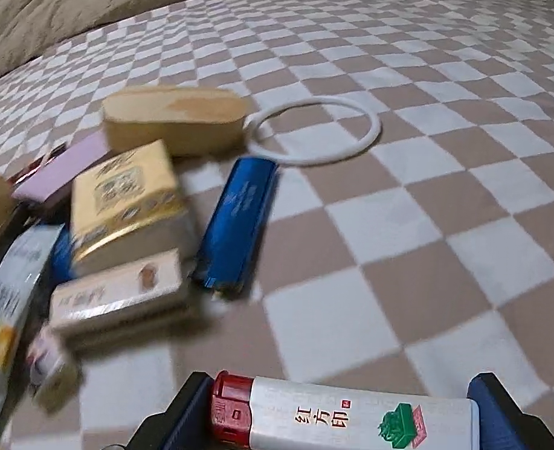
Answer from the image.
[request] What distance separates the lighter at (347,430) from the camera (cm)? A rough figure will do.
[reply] 9 centimetres, roughly.
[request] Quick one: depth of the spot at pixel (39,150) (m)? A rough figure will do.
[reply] Estimated at 0.29 metres.
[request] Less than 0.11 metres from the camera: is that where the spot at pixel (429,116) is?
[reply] No.
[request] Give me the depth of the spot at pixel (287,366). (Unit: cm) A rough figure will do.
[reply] It's roughly 11 centimetres from the lens.
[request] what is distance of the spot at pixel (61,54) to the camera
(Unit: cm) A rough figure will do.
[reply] 62 centimetres from the camera.
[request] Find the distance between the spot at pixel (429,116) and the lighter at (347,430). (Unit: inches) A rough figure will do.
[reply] They're about 8 inches apart.
